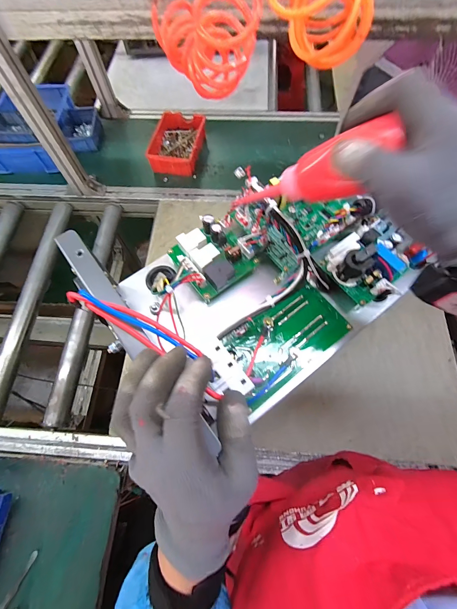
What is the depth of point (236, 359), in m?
0.25
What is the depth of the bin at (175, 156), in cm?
86.0
